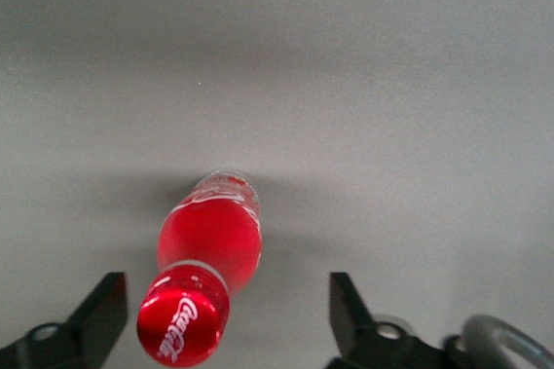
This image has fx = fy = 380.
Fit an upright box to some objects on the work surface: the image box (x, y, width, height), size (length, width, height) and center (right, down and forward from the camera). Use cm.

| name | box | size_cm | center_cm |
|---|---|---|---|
| red coca-cola bottle | [137, 171, 124, 196] | [4.6, 4.0, 18.3] | [-3.3, 2.1, 20.3] |

